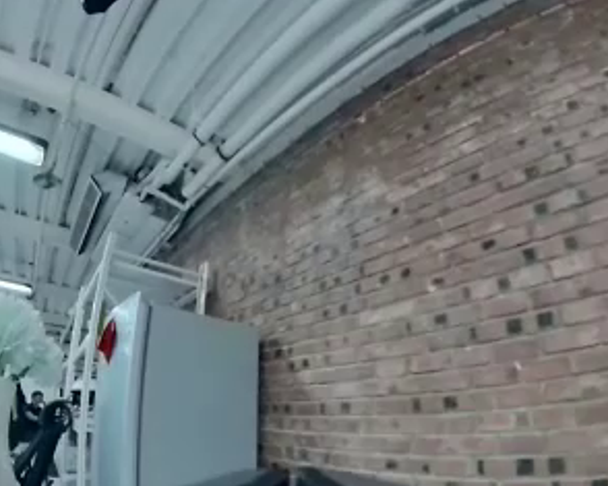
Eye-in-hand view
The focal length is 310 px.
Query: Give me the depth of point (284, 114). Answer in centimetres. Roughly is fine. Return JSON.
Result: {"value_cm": 154}
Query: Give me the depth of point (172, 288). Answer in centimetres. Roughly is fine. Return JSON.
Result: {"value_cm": 182}
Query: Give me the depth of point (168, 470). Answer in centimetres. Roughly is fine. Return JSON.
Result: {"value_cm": 78}
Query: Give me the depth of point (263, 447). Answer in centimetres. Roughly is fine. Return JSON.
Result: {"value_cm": 112}
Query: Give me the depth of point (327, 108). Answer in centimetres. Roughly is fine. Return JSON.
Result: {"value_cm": 161}
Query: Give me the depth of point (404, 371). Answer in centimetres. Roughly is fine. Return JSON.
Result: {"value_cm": 86}
